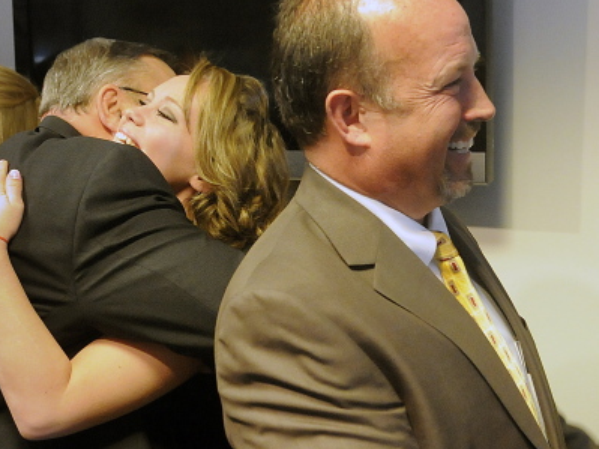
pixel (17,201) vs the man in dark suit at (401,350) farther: pixel (17,201)
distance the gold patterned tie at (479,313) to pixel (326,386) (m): 0.3
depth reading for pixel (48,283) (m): 1.4
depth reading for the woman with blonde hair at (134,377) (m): 1.4
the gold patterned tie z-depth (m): 1.3
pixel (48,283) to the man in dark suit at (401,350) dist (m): 0.4
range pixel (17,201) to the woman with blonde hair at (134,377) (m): 0.2
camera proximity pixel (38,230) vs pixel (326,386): pixel (326,386)
